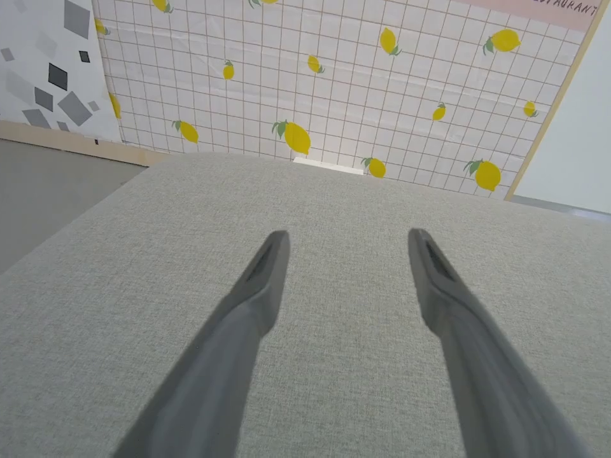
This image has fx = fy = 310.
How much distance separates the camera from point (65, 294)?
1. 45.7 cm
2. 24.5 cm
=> 2. 24.5 cm
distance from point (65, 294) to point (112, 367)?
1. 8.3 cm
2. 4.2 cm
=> 1. 8.3 cm
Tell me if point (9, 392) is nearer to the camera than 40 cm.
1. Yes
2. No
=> 1. Yes
